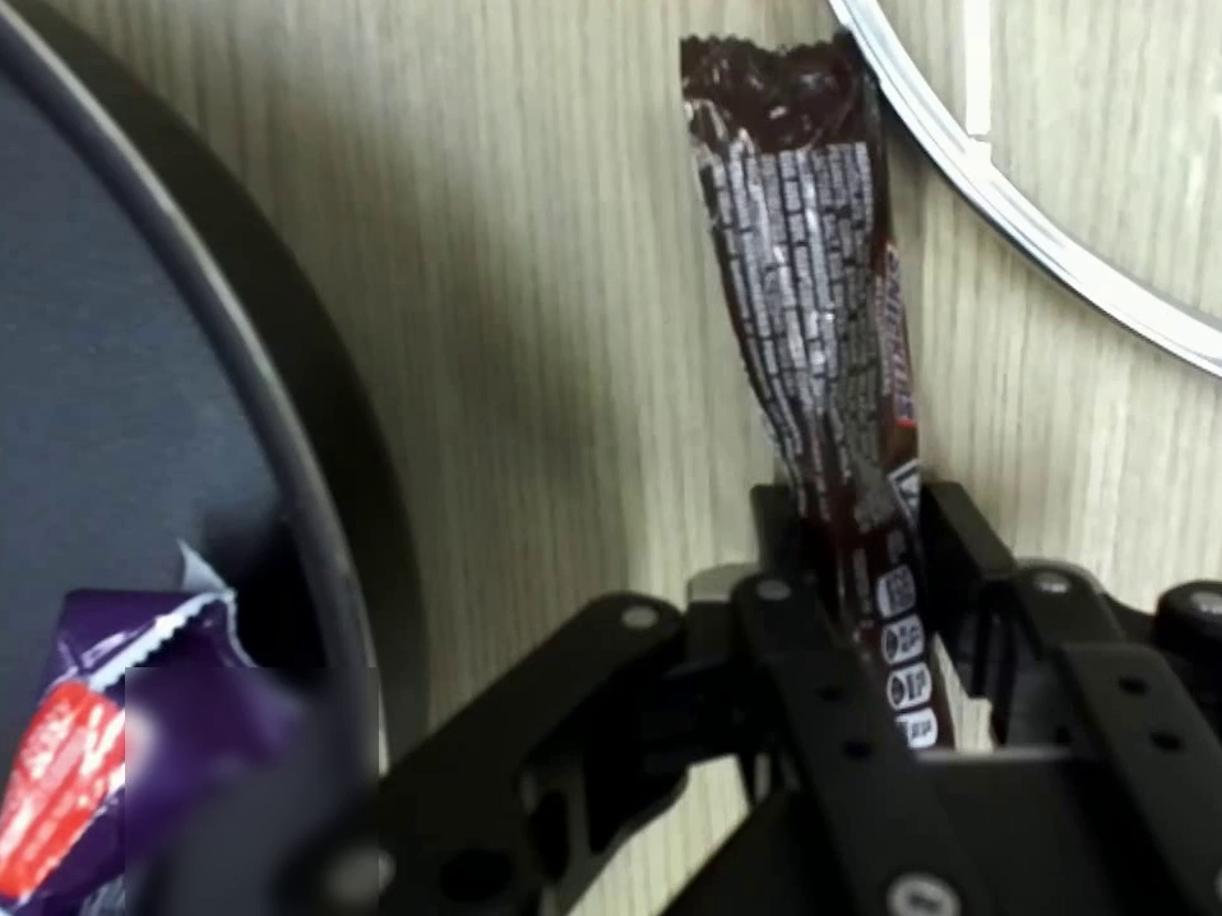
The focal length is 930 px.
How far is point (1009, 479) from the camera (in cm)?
17.4
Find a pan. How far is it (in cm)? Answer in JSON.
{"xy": [59, 355], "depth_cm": 17.9}
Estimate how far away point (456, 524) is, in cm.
18.4
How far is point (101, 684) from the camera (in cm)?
15.4
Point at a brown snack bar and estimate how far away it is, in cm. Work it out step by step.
Location: (810, 317)
Opposite edges: (756, 398), (912, 379)
Apparent size = sqrt((912 - 756)^2 + (398 - 379)^2) = 157 px
Real size: about 2.6 cm
Distance = focal length * real size / apparent size = 930 * 2.6 / 157 = 15.4 cm
